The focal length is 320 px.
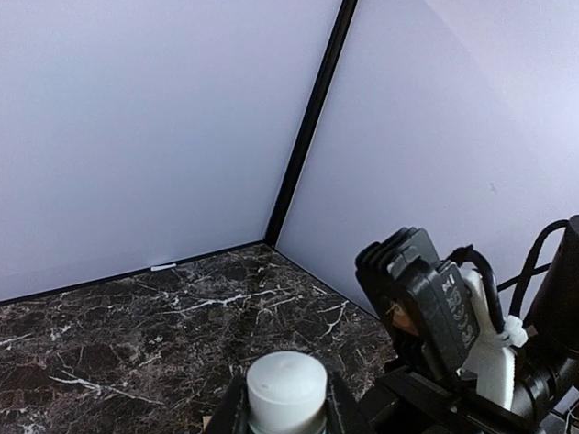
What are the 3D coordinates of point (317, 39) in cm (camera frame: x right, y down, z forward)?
(7.7, -46.3, 73.5)

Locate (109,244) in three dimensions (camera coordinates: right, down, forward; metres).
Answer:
(-0.350, 0.053, 0.544)

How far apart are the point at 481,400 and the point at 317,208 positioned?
0.79m

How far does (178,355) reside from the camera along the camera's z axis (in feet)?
1.46

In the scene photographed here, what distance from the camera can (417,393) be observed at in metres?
0.12

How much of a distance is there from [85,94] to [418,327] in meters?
0.51

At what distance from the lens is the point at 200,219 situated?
0.72 metres

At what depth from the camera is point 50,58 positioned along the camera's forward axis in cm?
31.7

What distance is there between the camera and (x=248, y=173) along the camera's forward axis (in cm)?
77.8

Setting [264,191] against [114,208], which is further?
[264,191]

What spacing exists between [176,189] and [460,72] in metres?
0.68

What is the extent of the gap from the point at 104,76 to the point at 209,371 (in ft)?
1.61

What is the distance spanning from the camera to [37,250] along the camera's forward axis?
41.9 centimetres

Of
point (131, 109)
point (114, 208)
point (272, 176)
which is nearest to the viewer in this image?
point (131, 109)

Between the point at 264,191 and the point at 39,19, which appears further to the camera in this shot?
the point at 264,191

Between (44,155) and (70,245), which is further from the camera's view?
(70,245)

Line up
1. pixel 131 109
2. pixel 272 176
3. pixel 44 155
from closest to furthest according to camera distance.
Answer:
pixel 44 155 < pixel 131 109 < pixel 272 176

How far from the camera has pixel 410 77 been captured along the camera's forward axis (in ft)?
2.21

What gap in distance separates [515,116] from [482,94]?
0.290 feet

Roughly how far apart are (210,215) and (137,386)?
45.0 cm

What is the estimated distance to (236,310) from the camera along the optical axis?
23.45 inches

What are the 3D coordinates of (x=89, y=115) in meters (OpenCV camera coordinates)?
(-0.314, -0.162, 0.410)

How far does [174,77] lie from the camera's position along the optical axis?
0.50 m
